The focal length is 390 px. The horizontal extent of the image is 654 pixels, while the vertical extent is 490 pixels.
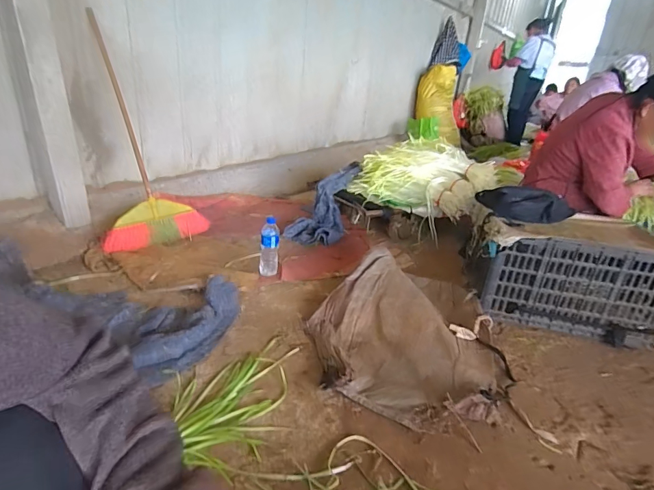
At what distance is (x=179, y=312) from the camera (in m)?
1.13

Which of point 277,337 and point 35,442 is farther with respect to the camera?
point 277,337

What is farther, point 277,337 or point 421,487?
point 277,337

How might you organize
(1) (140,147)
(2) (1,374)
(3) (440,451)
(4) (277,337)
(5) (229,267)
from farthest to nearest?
(1) (140,147), (5) (229,267), (4) (277,337), (3) (440,451), (2) (1,374)

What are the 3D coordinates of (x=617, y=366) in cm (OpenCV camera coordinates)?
(80.8, 33.9, 111.4)

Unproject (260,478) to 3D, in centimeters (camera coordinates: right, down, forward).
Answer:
(-12.2, 42.5, 69.9)

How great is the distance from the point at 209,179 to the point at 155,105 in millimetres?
490

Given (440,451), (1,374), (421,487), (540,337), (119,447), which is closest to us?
(1,374)

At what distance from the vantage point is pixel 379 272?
131.5 cm

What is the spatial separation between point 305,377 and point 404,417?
0.25 m

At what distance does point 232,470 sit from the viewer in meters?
0.70

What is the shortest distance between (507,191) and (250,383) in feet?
3.42

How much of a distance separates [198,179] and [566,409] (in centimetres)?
188.2

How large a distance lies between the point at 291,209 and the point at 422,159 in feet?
2.68

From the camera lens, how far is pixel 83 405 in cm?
25.9

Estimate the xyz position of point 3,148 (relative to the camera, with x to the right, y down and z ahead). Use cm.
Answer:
(-118.5, -35.5, 136.8)

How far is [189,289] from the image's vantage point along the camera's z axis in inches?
49.42

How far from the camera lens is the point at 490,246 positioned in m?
1.18

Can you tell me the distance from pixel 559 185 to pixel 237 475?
144.9 centimetres

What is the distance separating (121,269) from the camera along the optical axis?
1.32 m

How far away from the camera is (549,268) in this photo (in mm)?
1187

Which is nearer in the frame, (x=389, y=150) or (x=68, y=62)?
(x=68, y=62)

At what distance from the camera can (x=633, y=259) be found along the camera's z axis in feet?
3.74
